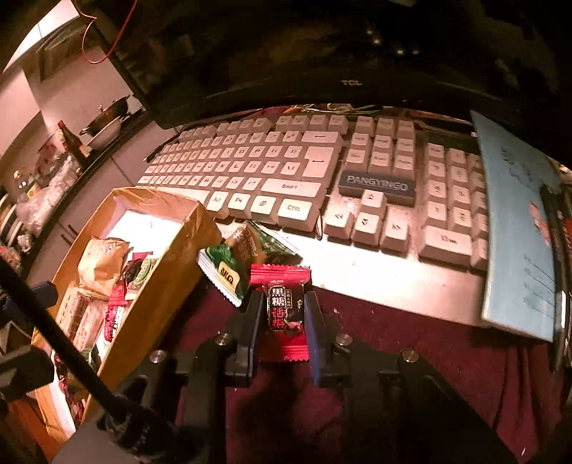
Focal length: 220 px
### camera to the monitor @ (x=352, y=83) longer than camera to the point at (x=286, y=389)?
yes

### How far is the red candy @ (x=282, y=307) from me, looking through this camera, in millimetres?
118 millimetres

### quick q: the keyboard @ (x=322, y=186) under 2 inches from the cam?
no

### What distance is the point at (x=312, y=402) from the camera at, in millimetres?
95 millimetres

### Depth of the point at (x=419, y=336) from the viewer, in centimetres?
9.9 centimetres

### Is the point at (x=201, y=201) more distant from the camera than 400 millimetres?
no

